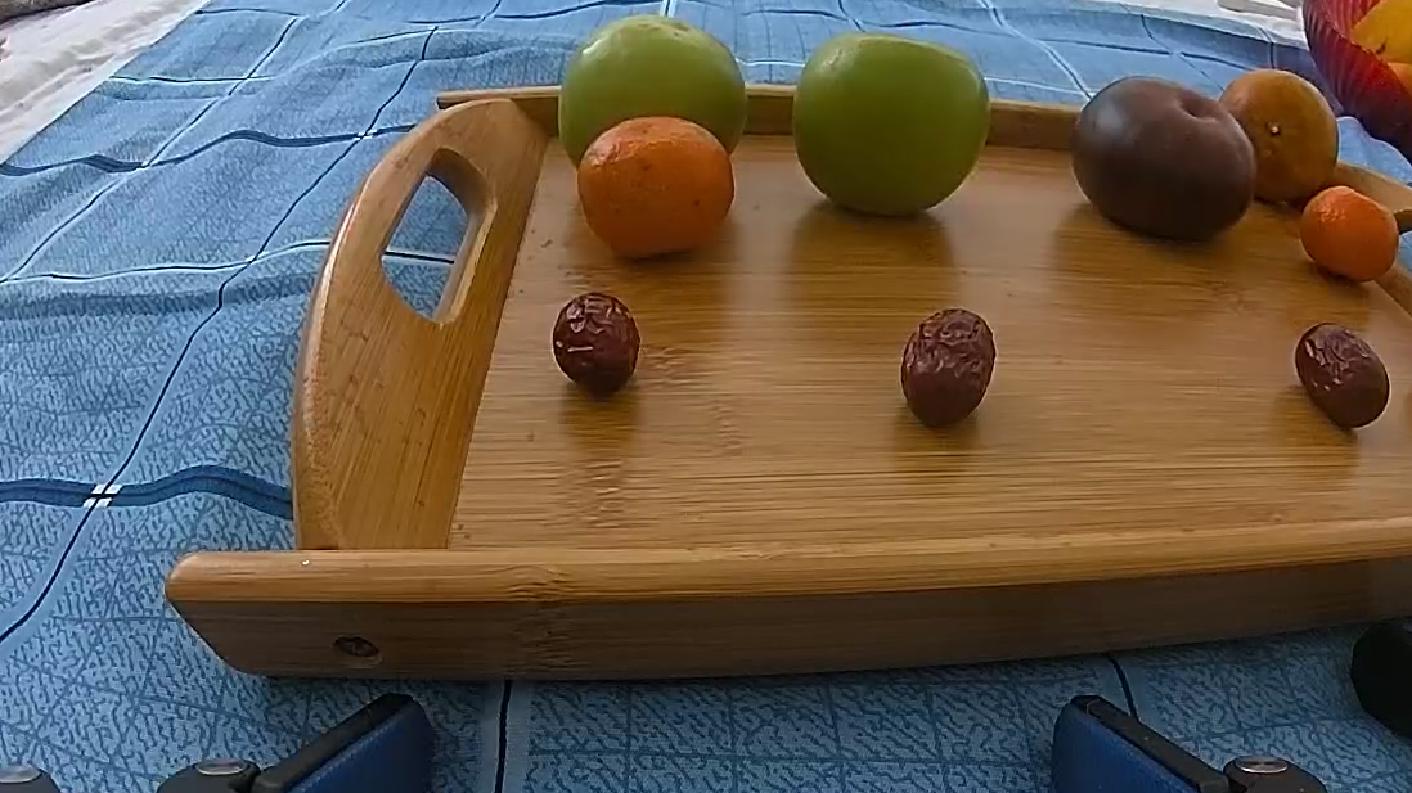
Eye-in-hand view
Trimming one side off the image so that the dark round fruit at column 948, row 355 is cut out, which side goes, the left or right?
right
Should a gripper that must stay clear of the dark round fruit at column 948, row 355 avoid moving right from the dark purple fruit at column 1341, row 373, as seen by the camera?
no
